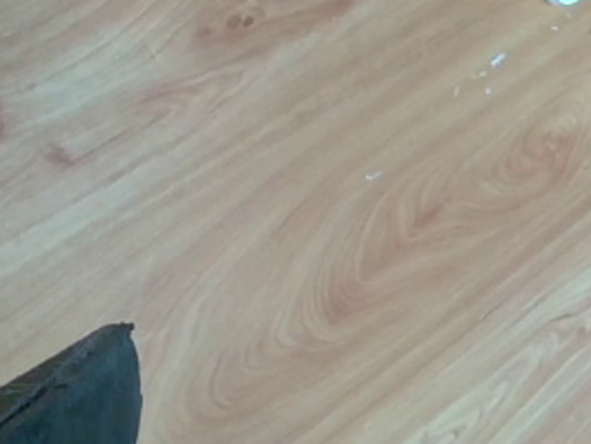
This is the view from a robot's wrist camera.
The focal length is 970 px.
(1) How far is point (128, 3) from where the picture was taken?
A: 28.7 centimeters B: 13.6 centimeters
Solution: A
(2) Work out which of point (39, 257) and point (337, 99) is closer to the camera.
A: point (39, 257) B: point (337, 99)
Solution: A
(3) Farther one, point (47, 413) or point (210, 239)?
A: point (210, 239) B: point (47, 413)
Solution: A
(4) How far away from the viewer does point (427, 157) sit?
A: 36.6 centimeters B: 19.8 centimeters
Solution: A
